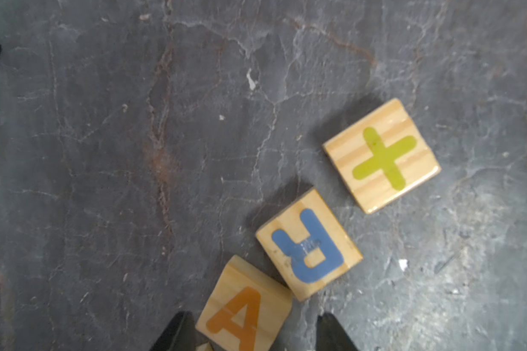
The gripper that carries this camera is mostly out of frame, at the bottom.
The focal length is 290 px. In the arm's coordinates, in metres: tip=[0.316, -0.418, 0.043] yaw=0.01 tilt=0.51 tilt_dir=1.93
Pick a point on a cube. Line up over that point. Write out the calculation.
Cube: pixel (247, 308)
Going straight down, the gripper lands at: (260, 307)
Error right in the picture ≈ -0.005 m
Error up in the picture ≈ -0.001 m
Picture right, in the arm's axes = (cos(yaw), sin(yaw)) = (cos(0.01), sin(0.01)) = (1.000, 0.010)
Picture up, in the arm's axes = (-sin(yaw), cos(yaw)) = (-0.010, 1.000)
Move = error right × picture right + error up × picture up = -0.005 × (1.000, 0.010) + (-0.001) × (-0.010, 1.000) = (-0.005, -0.001) m
Target = tip + move = (0.316, -0.418) + (-0.005, -0.001) = (0.311, -0.419) m
Length of the move = √((-0.005)² + (-0.001)²) = 0.005 m
Lined up before the move (within 0.02 m)? 0.005 < 0.02, so yes
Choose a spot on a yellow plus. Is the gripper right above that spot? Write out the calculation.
Yellow plus: pixel (383, 160)
Going straight down, the gripper lands at: (260, 307)
Error right in the picture ≈ 0.045 m
Error up in the picture ≈ 0.053 m
Picture right, in the arm's axes = (cos(yaw), sin(yaw)) = (cos(0.01), sin(0.01)) = (1.000, 0.010)
Picture up, in the arm's axes = (-sin(yaw), cos(yaw)) = (-0.010, 1.000)
Move = error right × picture right + error up × picture up = 0.045 × (1.000, 0.010) + 0.053 × (-0.010, 1.000) = (0.044, 0.053) m
Target = tip + move = (0.316, -0.418) + (0.044, 0.053) = (0.360, -0.365) m
Length of the move = √(0.044² + 0.053²) = 0.069 m
Lined up (within 0.02 m)? 0.069 ≥ 0.02, so no
